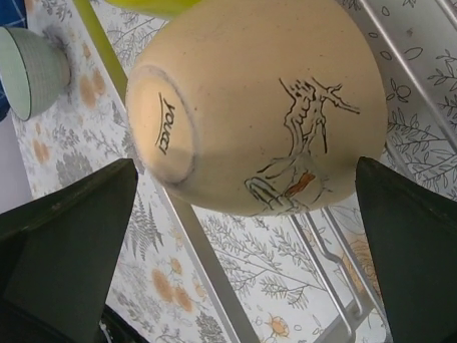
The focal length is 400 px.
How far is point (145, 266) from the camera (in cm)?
46.2
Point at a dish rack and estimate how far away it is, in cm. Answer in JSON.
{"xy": [339, 338], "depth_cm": 19.3}
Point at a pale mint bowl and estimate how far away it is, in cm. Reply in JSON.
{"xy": [33, 67], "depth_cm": 41.9}
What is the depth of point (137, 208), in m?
0.438
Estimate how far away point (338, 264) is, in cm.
21.7
